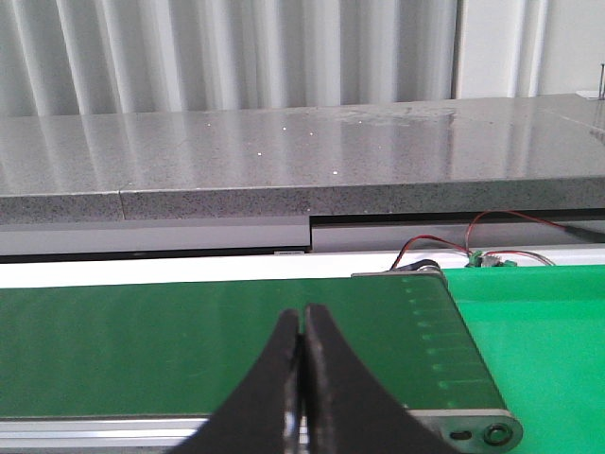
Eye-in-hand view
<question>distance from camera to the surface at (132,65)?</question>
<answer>101.5 centimeters</answer>
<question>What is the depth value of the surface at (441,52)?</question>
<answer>98.7 centimeters</answer>
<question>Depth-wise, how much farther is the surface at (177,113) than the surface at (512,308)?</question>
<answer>59.7 centimeters</answer>
